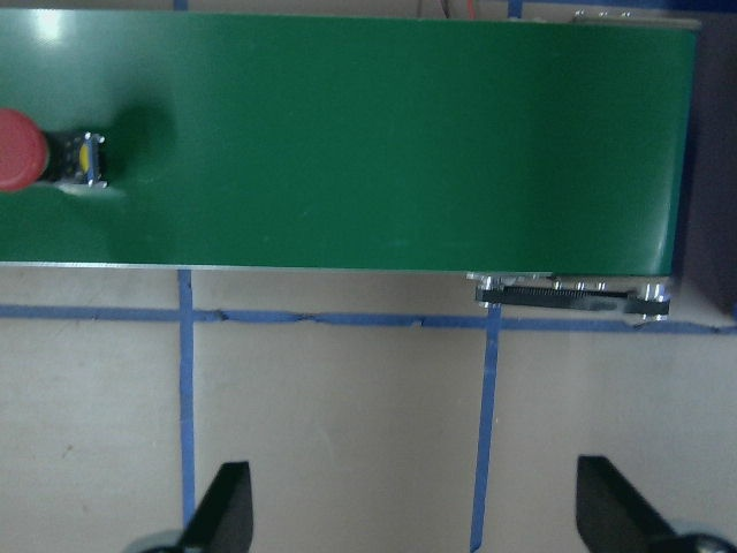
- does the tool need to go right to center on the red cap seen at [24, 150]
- no
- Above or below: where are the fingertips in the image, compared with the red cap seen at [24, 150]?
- below
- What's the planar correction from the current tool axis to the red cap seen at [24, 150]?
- left 18.9 centimeters, up 10.9 centimeters
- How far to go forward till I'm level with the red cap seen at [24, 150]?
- 12.4 centimeters
